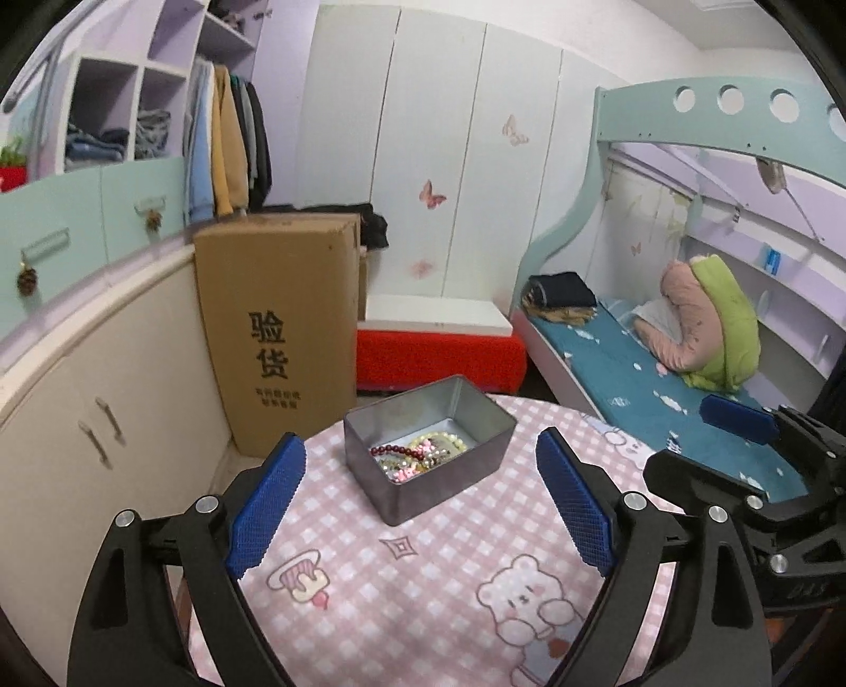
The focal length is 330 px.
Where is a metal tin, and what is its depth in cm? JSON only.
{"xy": [450, 404], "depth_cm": 38.2}
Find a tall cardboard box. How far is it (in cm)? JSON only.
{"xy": [277, 280], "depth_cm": 77.4}
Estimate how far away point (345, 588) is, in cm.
20.5
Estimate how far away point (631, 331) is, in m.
1.451
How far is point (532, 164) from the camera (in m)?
1.307
